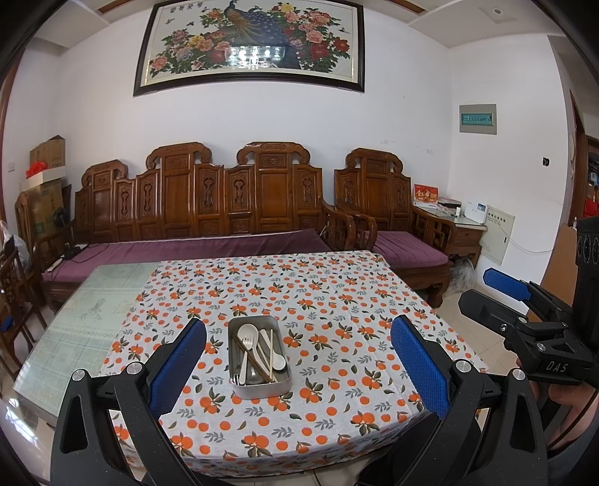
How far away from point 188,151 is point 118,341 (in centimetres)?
136.3

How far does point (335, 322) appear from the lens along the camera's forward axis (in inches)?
24.66

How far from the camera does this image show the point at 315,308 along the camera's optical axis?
2.244ft

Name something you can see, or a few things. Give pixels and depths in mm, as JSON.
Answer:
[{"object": "metal tin", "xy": [260, 354], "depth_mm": 504}]

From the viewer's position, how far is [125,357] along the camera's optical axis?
0.42m

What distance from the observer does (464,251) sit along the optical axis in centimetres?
153.0

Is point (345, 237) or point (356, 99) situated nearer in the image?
point (345, 237)

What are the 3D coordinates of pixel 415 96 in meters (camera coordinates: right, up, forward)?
(1.044, 1.421, 1.514)

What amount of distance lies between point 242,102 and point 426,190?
168.6 centimetres

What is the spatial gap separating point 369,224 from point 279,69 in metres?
1.30

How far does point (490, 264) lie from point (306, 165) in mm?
1749

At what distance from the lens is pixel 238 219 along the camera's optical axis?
1555 mm

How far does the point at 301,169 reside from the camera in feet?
5.21

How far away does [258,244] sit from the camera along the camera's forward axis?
4.637ft

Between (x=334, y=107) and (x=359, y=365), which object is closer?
(x=359, y=365)

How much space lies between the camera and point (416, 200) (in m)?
1.79

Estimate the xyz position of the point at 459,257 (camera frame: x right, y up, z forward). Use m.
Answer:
(1.369, -0.029, 1.630)

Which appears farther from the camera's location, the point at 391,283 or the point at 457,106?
the point at 457,106
